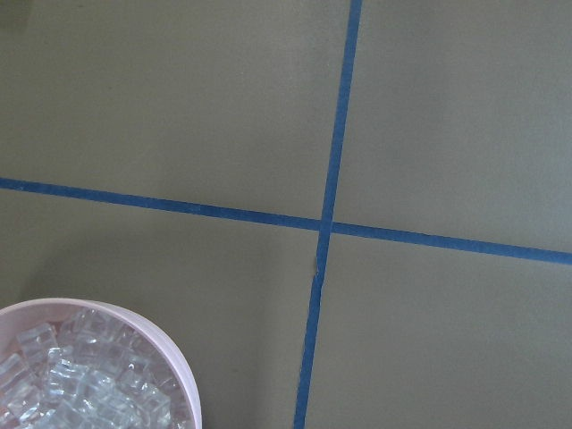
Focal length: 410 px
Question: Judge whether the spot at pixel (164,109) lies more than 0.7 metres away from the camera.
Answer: no

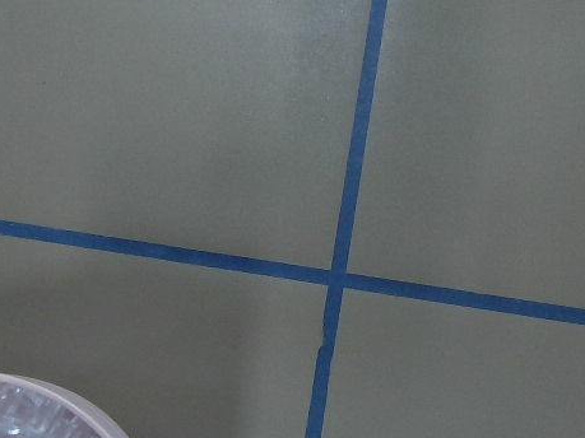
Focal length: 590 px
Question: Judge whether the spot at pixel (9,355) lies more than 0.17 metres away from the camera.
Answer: yes

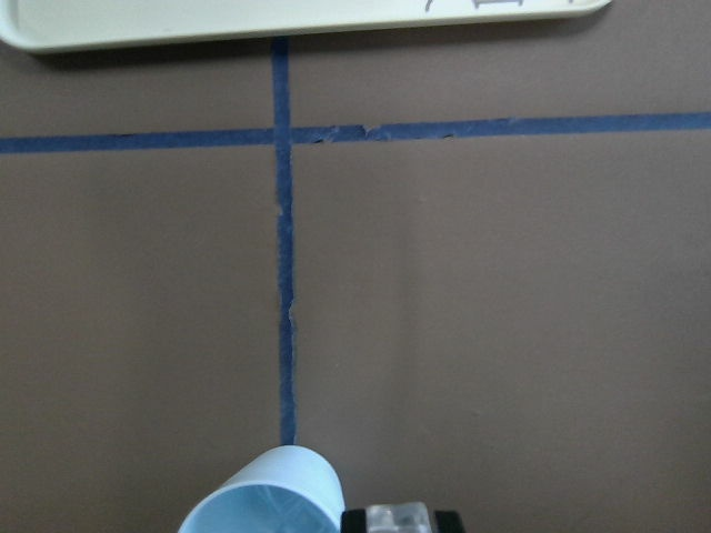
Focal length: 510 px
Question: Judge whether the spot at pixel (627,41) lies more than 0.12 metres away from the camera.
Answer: yes

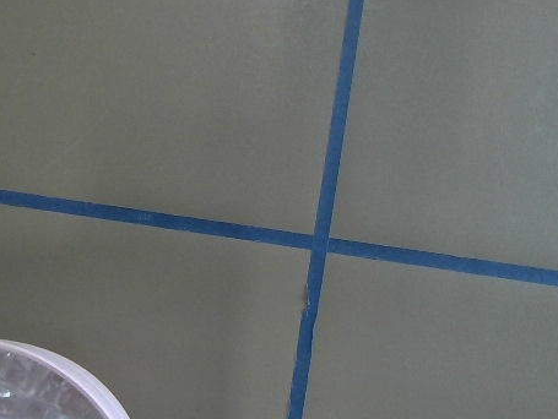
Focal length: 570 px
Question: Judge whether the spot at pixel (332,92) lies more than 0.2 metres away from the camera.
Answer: yes

